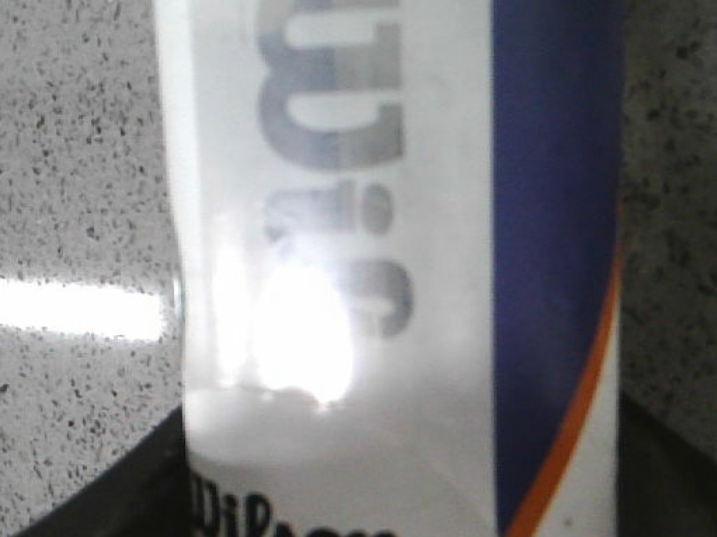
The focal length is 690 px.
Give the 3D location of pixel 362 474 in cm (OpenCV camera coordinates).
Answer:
(0.1, 2.3, 7.9)

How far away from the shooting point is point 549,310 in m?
0.078

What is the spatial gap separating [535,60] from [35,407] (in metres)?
0.206

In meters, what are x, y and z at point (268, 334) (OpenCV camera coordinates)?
(-0.010, 0.008, 0.081)

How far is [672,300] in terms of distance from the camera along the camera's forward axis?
0.135 meters

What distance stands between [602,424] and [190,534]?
56 mm

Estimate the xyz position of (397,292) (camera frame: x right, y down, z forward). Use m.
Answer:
(0.004, 0.003, 0.077)

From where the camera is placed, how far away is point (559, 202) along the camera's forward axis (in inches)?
3.02

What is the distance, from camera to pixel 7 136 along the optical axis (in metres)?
0.218

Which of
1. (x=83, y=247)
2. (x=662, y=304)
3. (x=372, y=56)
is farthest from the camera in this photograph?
(x=83, y=247)

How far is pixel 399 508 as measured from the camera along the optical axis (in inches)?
3.09

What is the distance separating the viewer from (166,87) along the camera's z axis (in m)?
0.085

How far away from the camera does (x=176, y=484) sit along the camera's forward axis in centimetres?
9.2

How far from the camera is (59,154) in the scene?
20.8 cm

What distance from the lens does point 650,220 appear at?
5.33 inches

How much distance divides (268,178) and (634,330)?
0.093 metres

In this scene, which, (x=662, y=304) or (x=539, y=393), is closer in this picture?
(x=539, y=393)

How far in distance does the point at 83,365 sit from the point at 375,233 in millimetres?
165

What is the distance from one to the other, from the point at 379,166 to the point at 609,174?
0.028m

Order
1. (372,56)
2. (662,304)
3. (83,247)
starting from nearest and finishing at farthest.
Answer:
(372,56)
(662,304)
(83,247)

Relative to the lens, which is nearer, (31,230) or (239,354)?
(239,354)

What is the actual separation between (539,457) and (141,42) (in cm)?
15.9
